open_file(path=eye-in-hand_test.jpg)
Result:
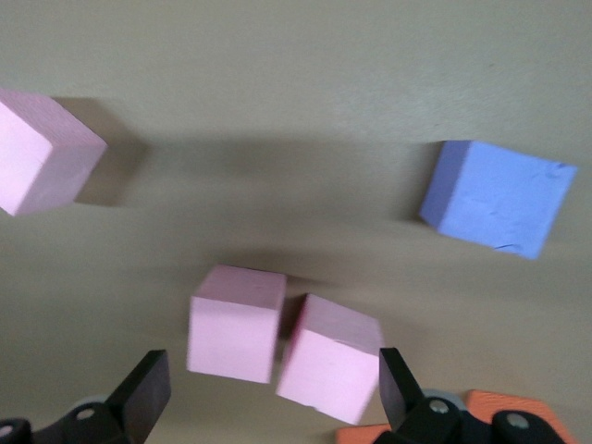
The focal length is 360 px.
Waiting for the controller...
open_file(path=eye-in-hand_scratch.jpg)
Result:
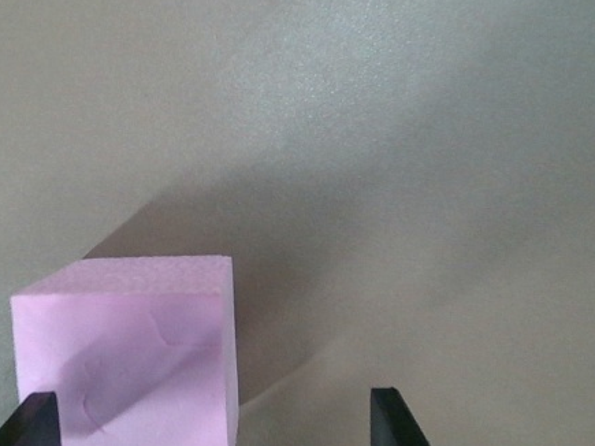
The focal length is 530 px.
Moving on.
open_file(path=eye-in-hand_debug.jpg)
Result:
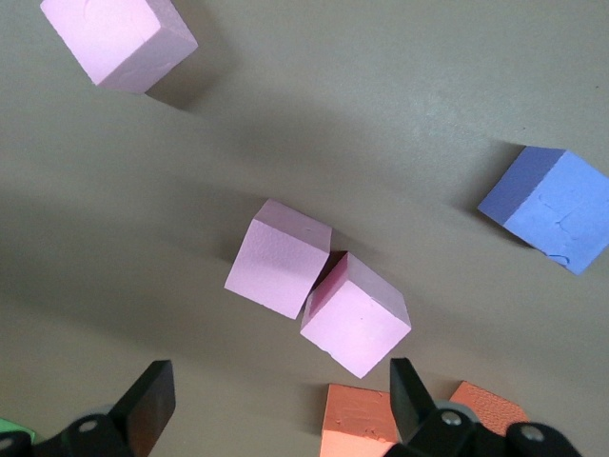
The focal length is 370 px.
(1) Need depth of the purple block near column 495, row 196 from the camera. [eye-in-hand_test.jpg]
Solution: 8.4 inches or so.
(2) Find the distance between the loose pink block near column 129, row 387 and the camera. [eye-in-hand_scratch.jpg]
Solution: That's 6.0 inches.
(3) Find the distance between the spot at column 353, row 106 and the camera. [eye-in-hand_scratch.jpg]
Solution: Close to 8.0 inches.
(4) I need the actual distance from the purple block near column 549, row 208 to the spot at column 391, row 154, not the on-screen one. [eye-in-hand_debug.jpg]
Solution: The distance is about 4.5 inches.
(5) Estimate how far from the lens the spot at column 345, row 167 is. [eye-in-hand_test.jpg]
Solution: 10.8 inches or so.
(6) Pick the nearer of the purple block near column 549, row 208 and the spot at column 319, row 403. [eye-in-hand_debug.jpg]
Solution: Closer: the purple block near column 549, row 208
